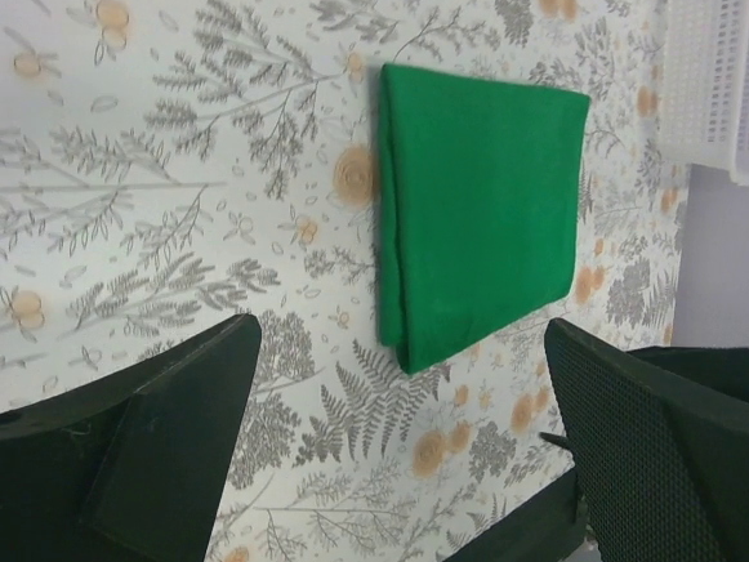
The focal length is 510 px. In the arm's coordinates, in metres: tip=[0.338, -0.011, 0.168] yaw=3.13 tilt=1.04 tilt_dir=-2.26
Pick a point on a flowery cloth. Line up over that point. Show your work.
Flowery cloth: pixel (187, 155)
Spot straight below the gripper: (178, 271)
Error right in the image ≈ 0.007 m
Error up in the image ≈ 0.058 m
Image right, in the arm's axes = (cos(yaw), sin(yaw)) = (cos(3.13), sin(3.13)) = (-1.000, 0.012)
Image up, in the arm's axes = (-sin(yaw), cos(yaw)) = (-0.012, -1.000)
Move = error right × image right + error up × image up = 0.007 × (-1.000, 0.012) + 0.058 × (-0.012, -1.000) = (-0.008, -0.058) m
Target = tip + move = (0.338, -0.011) + (-0.008, -0.058) = (0.330, -0.069) m
Distance to move = √((-0.008)² + (-0.058)²) = 0.059 m
Lined up before moving (within 0.02 m)? 0.059 ≥ 0.02, so no
